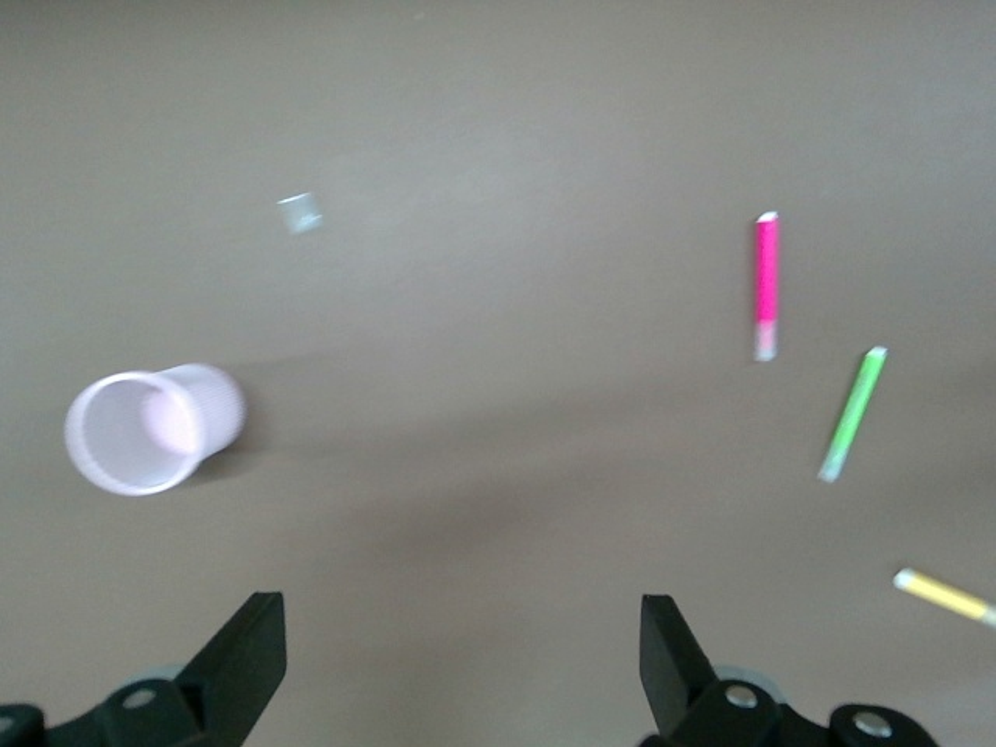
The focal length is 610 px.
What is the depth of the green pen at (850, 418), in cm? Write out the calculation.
Physical size ≈ 14.0 cm
Endpoints: (826, 482), (879, 345)
Size in the image = sqrt((879 - 826)^2 + (482 - 345)^2) = 147 px
Distance from the camera = focal length * physical size / size in the image = 610 * 14.0 / 147 = 58.1 cm
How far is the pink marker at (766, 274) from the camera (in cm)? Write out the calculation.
Physical size ≈ 13.3 cm
Endpoints: (766, 213), (766, 360)
Size in the image = 360 - 213 = 147 px
Distance from the camera = focal length * physical size / size in the image = 610 * 13.3 / 147 = 55.2 cm
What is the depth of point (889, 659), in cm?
62.1
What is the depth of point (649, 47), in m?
0.515
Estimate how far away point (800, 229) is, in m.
0.550
